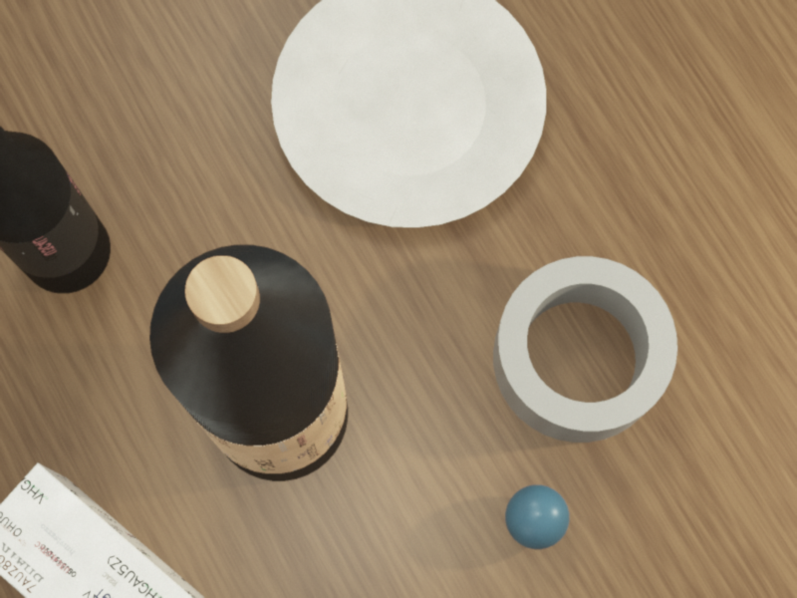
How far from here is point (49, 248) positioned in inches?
31.52

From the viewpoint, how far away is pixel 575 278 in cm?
84.4

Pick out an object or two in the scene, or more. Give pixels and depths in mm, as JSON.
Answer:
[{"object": "ball", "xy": [537, 516], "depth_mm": 815}]

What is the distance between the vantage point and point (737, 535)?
852mm

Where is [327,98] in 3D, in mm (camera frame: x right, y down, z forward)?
(-49, -138, 920)

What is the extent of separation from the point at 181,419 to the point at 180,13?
287 mm

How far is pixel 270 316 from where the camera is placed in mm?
599

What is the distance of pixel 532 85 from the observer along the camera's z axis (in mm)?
913

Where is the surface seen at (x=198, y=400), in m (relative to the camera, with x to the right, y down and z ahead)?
(-0.093, 0.047, 0.628)

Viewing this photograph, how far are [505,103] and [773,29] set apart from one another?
19.9 centimetres

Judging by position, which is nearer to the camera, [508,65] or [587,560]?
[587,560]

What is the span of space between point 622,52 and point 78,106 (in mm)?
379

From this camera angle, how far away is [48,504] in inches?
30.75

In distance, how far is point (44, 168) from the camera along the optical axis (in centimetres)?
74.9

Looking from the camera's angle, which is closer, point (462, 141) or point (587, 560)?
point (587, 560)

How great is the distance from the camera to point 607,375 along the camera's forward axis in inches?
34.55

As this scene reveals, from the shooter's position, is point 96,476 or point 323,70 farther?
point 323,70

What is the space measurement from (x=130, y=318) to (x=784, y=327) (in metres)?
0.432
